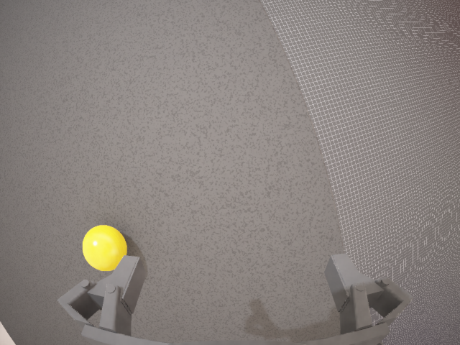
Of the two candidates, the ball located at 104,247 and point 156,279, the one nearest the TCP is the ball located at 104,247.
Projected onto the approach axis, the distance from the fingertips to point 264,309 comes to 7.8 cm.
Judging by the wrist camera, the tool tip reaches alignment with point 264,309 by moving down.
Distance from the fingertips to point 116,161: 21.4 cm.
The side of the gripper that point 264,309 is on is the right.
